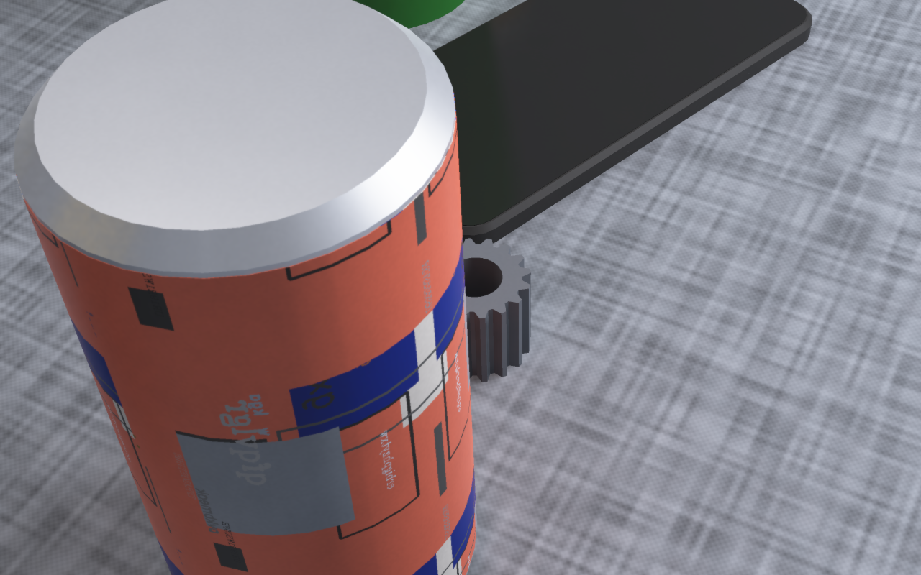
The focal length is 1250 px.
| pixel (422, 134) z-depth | 0.18 metres |
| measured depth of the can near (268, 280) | 0.17 metres |
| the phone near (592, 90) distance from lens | 0.37 metres |
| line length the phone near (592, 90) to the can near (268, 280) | 0.22 metres |
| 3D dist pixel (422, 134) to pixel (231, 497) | 0.07 metres |
